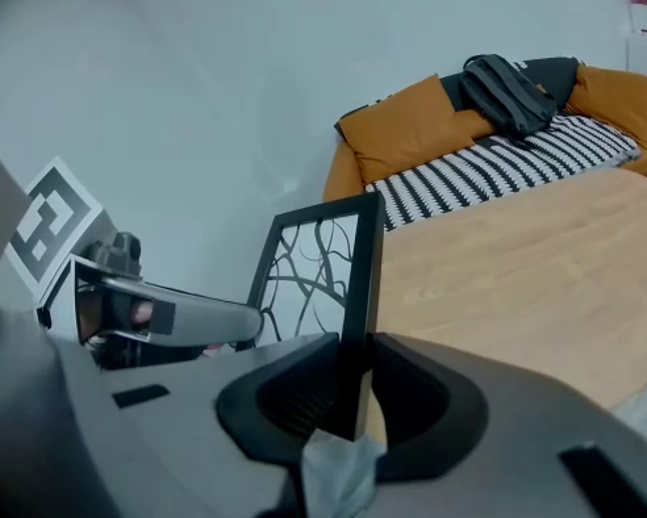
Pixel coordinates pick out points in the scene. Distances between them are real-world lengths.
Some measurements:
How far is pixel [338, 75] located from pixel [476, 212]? approx 95.0 cm
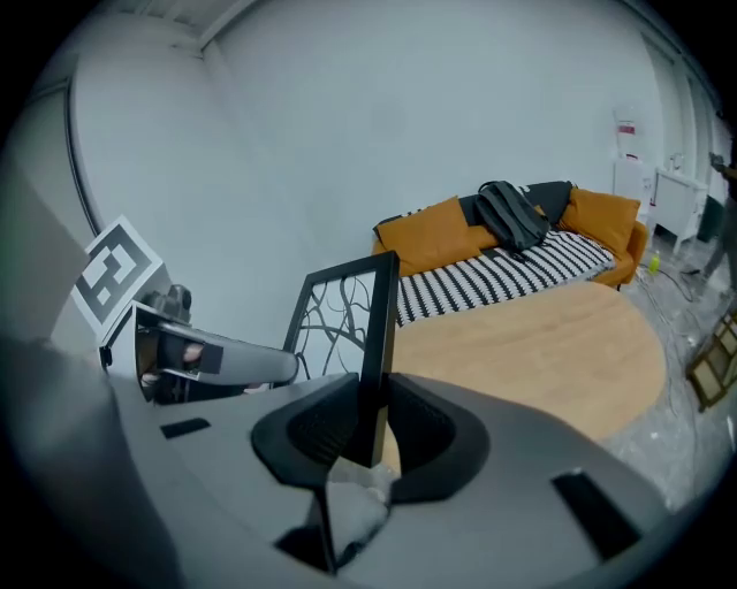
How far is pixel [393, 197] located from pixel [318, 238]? approx 64.6 cm
